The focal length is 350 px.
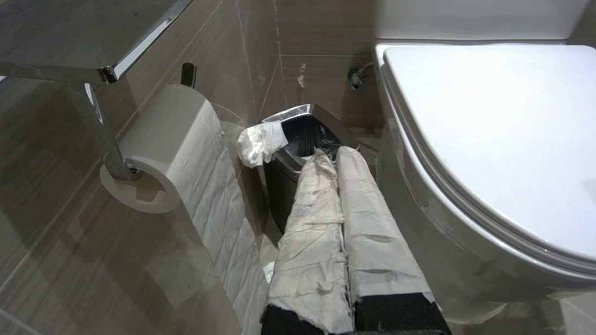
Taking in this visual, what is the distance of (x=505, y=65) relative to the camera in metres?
0.62

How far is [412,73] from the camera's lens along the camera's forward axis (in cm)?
60.7

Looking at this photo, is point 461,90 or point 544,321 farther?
point 544,321

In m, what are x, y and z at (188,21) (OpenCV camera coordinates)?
(-0.143, -0.189, 0.455)

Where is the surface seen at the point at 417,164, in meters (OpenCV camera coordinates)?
(0.172, -0.004, 0.505)

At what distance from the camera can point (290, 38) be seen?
1.04 m

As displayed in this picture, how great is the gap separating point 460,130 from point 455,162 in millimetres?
69

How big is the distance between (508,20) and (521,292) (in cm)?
54.4

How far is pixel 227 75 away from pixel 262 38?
28.5 centimetres

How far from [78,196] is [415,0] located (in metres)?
0.69

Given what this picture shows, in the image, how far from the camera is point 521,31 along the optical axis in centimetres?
72.0

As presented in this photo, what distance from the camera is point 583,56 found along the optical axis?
0.63 meters

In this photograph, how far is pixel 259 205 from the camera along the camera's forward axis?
839mm

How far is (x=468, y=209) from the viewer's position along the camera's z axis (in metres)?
0.42

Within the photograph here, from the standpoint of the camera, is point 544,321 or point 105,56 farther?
point 544,321

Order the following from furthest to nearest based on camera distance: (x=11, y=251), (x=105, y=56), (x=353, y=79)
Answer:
(x=353, y=79)
(x=11, y=251)
(x=105, y=56)

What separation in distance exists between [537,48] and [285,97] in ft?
2.34

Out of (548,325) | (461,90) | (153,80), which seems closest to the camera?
(153,80)

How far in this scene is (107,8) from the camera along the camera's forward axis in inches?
8.35

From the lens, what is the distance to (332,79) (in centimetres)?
111.4

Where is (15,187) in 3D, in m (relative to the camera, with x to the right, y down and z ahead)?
(-0.188, 0.014, 0.229)

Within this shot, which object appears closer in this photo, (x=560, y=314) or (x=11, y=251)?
(x=11, y=251)

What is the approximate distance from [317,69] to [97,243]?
2.964ft
